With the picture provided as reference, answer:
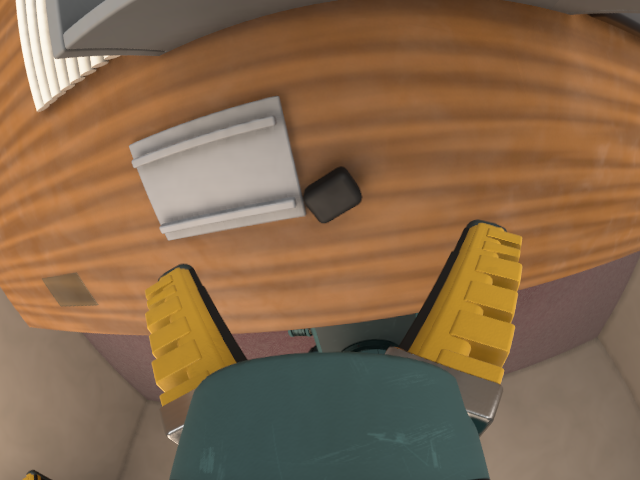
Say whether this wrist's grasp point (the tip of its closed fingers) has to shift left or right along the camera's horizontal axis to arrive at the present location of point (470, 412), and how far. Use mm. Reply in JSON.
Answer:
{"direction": "right", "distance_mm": 25}

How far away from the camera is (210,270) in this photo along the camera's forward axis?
0.901ft

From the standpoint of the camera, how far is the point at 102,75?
6.57 inches

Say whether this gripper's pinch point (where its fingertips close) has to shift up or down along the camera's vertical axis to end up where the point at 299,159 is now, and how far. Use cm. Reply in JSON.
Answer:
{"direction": "up", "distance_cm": 7.7}

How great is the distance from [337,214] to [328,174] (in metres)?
0.031

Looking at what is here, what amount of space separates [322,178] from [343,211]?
0.030 meters

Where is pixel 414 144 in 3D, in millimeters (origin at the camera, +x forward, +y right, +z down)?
(206, 74, -75)

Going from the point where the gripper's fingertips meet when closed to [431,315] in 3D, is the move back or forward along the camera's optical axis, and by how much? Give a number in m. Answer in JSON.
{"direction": "back", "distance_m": 0.049}

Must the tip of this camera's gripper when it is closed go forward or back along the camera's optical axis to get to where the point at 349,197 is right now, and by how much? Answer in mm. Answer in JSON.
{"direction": "forward", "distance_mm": 88}

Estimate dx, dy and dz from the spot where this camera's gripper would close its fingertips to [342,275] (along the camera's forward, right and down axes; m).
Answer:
(0.157, 0.018, 0.021)

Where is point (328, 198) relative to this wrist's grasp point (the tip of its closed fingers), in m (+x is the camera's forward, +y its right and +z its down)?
(0.089, 0.003, -0.044)

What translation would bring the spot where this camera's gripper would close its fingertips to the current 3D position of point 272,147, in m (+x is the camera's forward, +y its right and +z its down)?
(0.086, -0.039, -0.083)

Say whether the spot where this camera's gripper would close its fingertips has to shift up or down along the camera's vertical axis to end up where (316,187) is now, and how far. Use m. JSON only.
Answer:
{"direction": "up", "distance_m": 0.052}

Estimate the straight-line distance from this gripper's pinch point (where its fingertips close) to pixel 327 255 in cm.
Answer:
14.5

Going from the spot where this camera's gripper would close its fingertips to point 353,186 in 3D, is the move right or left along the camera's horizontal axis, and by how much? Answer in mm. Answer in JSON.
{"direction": "right", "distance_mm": 21}

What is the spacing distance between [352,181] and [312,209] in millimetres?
36

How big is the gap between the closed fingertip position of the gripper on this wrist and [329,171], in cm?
12.3

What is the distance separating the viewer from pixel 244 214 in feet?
0.731

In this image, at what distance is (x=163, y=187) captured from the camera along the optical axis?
22.0cm

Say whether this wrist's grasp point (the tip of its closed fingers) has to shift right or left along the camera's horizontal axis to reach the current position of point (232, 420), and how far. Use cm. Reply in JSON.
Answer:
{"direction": "left", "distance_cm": 1.7}
